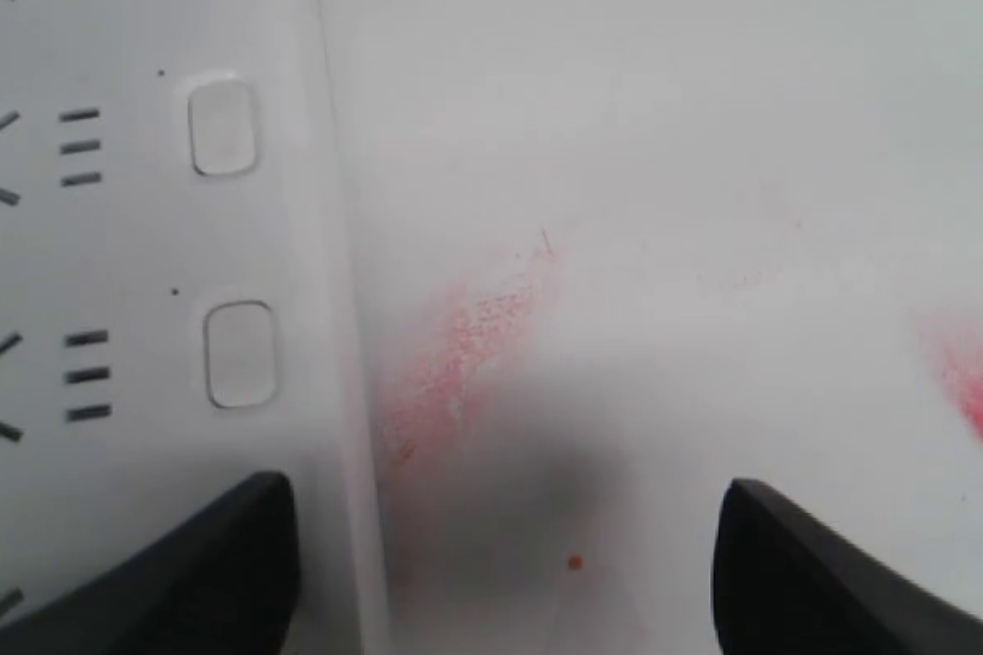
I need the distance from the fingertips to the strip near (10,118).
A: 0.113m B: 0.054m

A

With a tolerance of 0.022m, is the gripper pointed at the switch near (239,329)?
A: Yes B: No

B

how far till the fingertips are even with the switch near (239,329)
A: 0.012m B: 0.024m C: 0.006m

B

